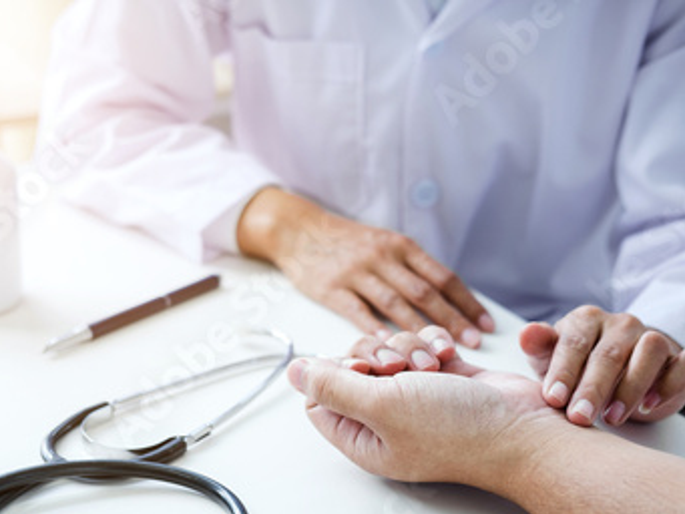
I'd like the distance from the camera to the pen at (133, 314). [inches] Approximately 42 inches.
